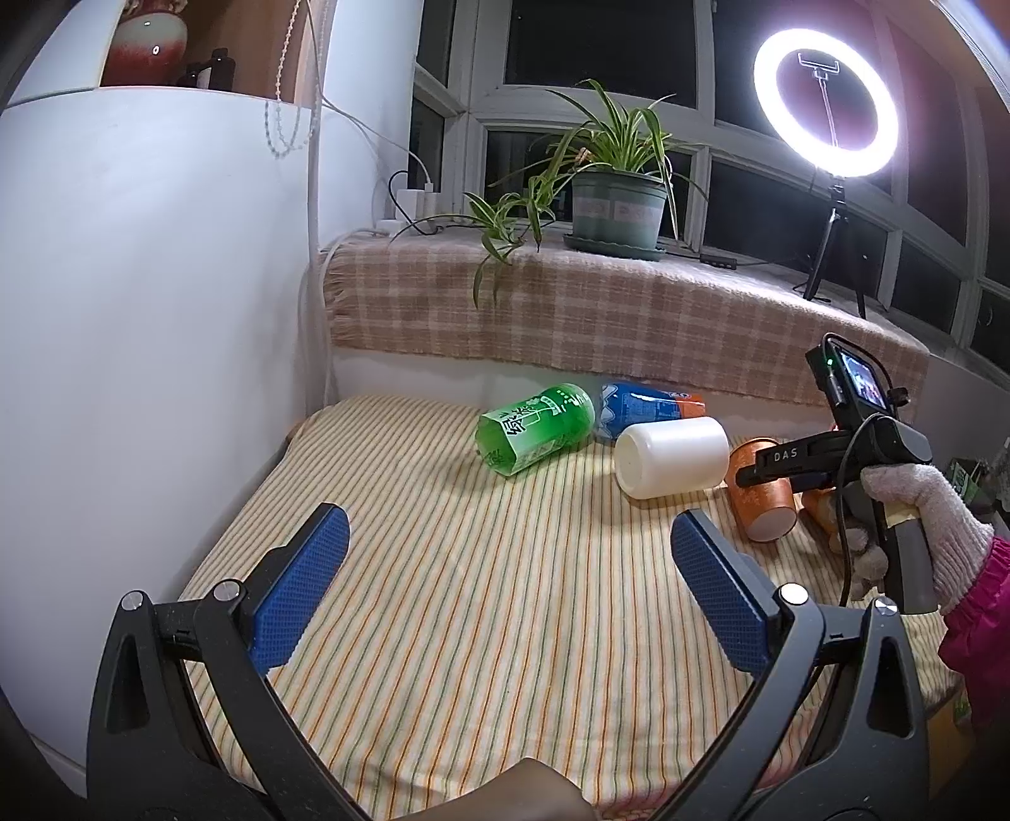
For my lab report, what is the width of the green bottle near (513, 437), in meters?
0.058 meters.
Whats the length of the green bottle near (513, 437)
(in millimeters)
127 millimeters.
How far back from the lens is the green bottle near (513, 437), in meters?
0.350 meters.
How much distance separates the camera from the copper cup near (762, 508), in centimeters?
28.0 centimeters.
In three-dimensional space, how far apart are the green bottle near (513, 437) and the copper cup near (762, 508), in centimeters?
23.9 centimeters.
